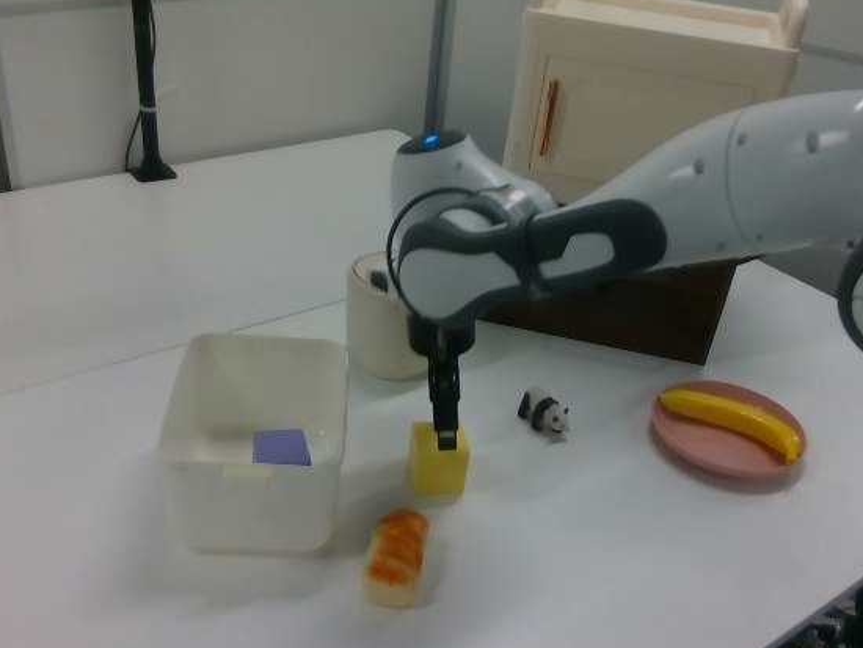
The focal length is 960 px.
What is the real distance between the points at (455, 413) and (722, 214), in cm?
40.4
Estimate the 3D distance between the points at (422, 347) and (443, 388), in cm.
5.0
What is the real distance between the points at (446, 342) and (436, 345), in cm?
1.1
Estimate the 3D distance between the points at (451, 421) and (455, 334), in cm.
9.6
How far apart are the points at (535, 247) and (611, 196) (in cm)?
7.2
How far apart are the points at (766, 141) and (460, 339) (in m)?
0.418
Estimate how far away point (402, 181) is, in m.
0.916
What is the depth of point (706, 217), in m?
0.704
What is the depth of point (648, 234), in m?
0.714
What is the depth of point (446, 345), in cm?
101.2
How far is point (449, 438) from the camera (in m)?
1.060
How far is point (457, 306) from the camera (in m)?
0.831
